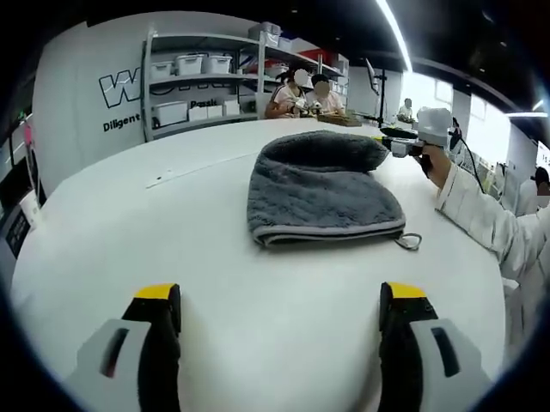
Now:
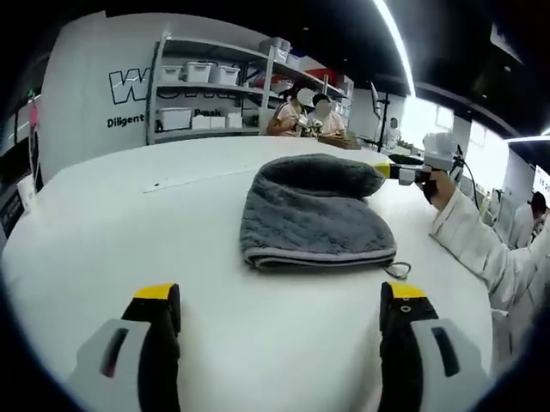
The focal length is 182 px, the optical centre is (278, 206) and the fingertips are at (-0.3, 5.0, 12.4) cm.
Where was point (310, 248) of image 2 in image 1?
[319, 222]
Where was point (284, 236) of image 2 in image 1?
[291, 213]
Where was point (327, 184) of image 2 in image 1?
[330, 160]
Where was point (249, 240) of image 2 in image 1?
[257, 219]
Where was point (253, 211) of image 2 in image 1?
[259, 191]
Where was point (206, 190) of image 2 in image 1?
[209, 177]
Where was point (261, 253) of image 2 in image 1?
[270, 231]
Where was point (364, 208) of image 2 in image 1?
[370, 181]
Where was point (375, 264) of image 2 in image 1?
[386, 236]
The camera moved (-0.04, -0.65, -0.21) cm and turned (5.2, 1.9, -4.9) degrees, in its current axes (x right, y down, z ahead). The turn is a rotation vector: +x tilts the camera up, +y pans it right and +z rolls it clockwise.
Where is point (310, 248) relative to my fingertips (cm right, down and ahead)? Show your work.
In image 1: (319, 222)
Lens distortion: small
Corrected for the turn = (319, 222) rotated by (-5.2, -1.9, 4.9) degrees = (311, 242)
Parallax in y = 242 - 248 = -6 px, too small to triangulate
Estimated depth: about 16.9 cm
Right of the camera: about 3.1 cm
Down from the camera: about 4.0 cm
From the fingertips = (right, down, depth) - fingertips = (3.1, 4.0, 16.9) - (-0.3, 5.0, 12.4) = (3.4, -1.0, 4.5) cm
Would the fingertips close on that exact spot? no
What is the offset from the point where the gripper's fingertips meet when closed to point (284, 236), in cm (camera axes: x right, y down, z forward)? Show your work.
In image 1: (291, 213)
Lens distortion: small
Corrected for the turn = (291, 213) rotated by (-5.2, -1.9, 4.9) degrees = (284, 230)
Parallax in y = 230 - 236 = -6 px, too small to triangulate
Estimated depth: about 17.9 cm
Right of the camera = (x - centre x) * depth / focal length = (284 - 278) * 17.9 / 182 = 0.6 cm
Down from the camera = (y - centre y) * depth / focal length = (236 - 206) * 17.9 / 182 = 3.0 cm
From the fingertips = (right, down, depth) - fingertips = (0.6, 3.0, 17.9) - (-0.3, 5.0, 12.4) = (0.9, -2.0, 5.5) cm
Would the fingertips close on that exact spot? no
